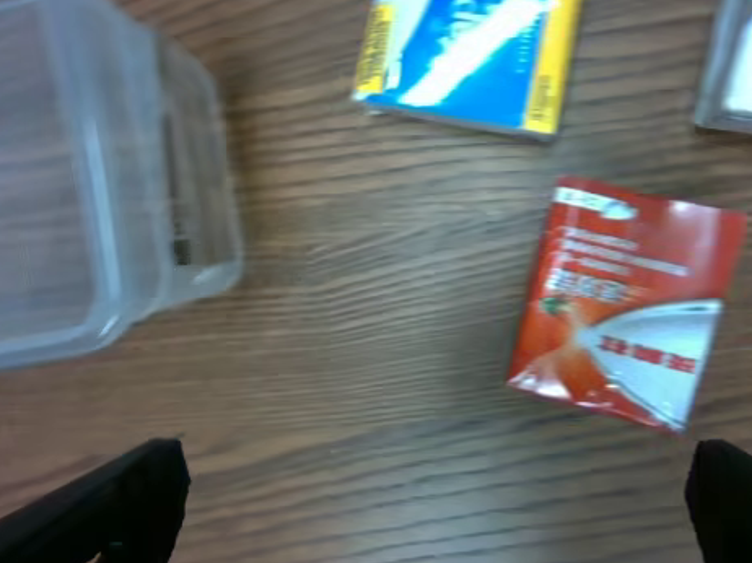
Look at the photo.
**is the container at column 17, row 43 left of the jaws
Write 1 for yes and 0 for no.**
1

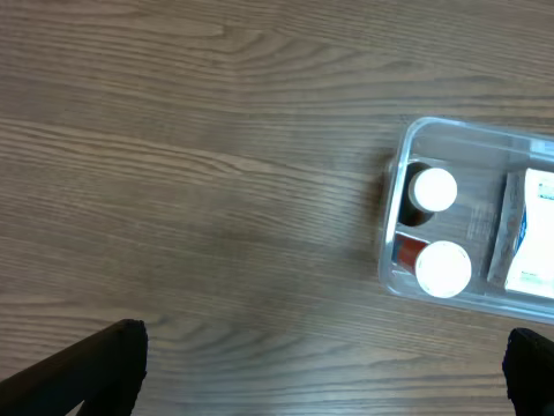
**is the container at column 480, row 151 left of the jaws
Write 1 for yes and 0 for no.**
0

